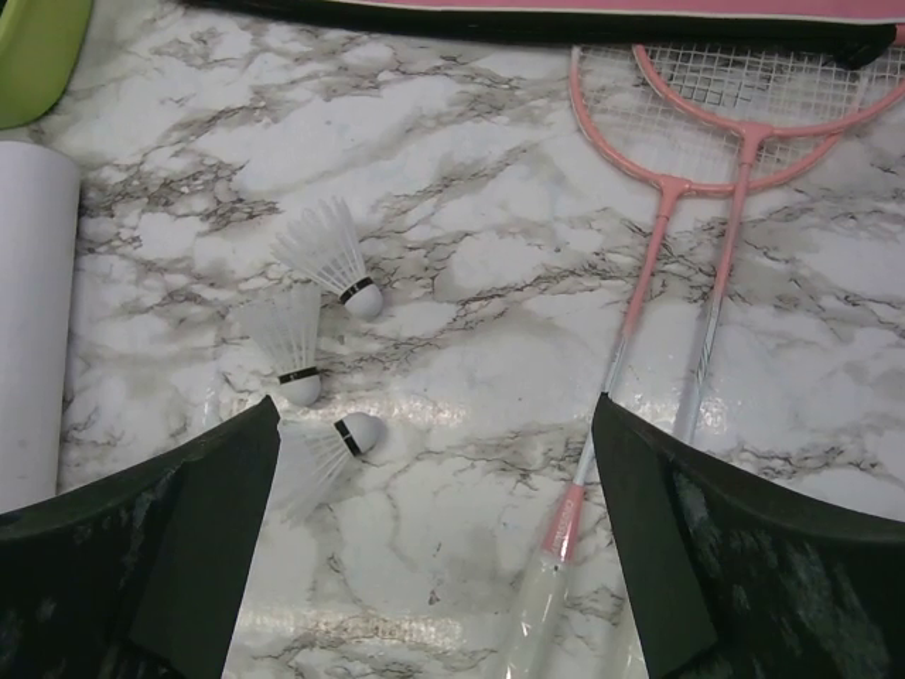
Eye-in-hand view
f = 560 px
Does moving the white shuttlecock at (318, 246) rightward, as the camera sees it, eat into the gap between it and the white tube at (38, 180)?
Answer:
no
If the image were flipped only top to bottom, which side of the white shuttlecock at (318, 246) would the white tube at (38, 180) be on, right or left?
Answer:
left
